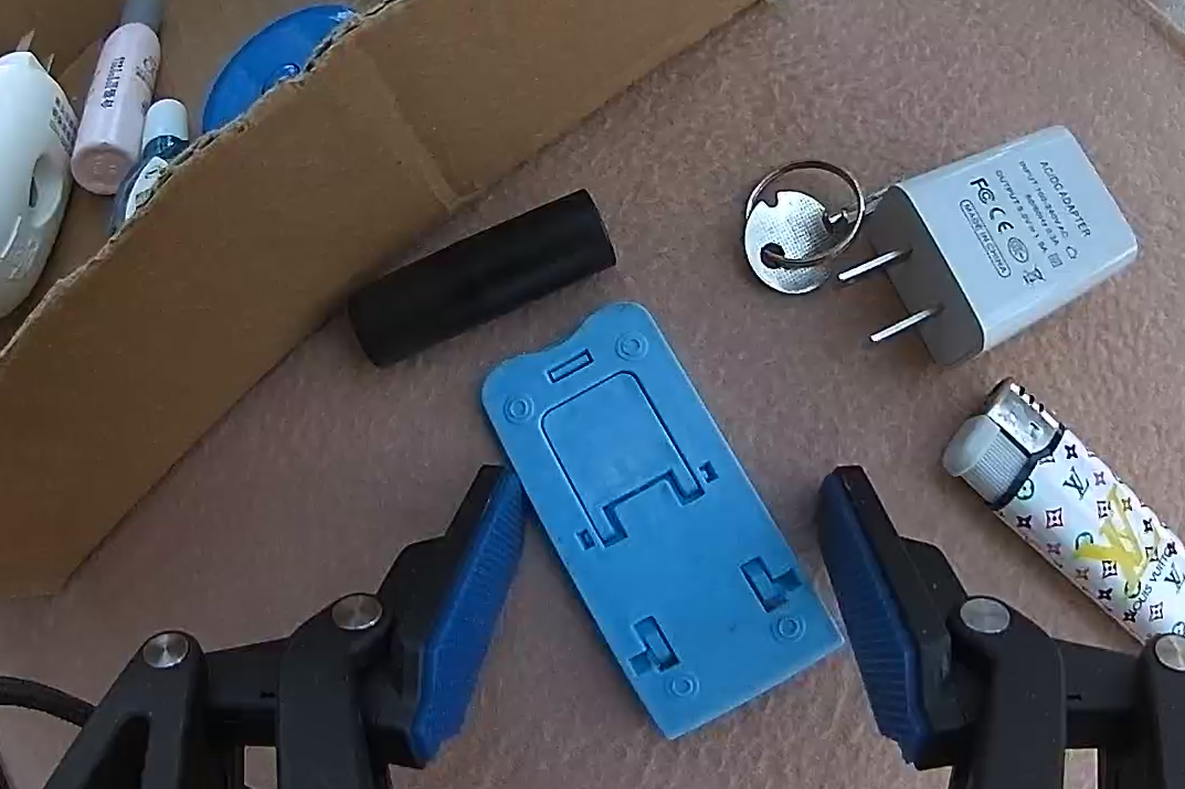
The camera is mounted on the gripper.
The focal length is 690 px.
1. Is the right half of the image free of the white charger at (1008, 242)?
no
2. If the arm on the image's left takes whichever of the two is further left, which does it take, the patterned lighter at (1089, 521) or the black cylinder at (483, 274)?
the black cylinder
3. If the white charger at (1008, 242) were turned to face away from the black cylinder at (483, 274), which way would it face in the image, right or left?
right
